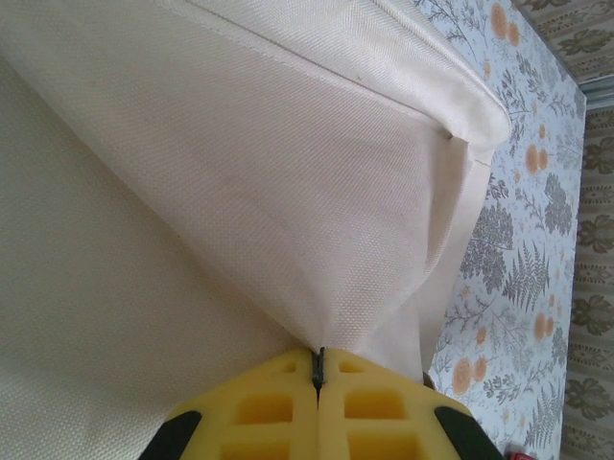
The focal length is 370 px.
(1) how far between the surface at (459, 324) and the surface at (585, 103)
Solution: 51.7 cm
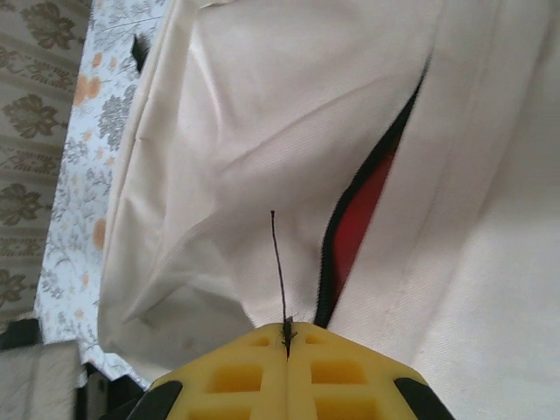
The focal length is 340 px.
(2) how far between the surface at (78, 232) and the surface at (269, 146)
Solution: 39.4 cm
